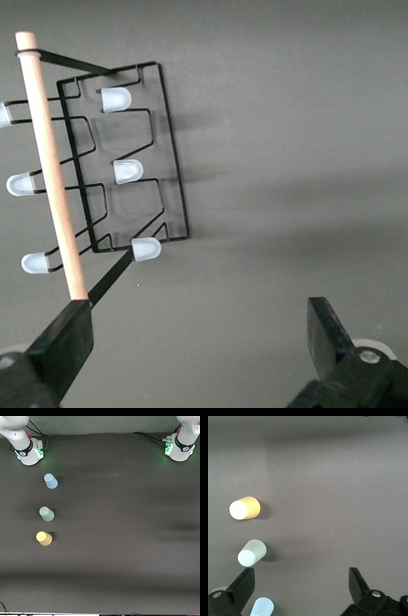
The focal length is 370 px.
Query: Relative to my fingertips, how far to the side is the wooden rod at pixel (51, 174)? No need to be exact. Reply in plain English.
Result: The lateral offset of the wooden rod at pixel (51, 174) from the gripper fingertips is 132 millimetres to the left.
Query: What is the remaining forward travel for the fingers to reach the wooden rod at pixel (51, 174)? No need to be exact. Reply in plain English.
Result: The along-axis distance from the fingertips to the wooden rod at pixel (51, 174) works out to 144 millimetres.
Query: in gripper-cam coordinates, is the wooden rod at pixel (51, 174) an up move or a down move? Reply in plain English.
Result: Aiming the end effector at the wooden rod at pixel (51, 174) requires, in the camera image, a move up.
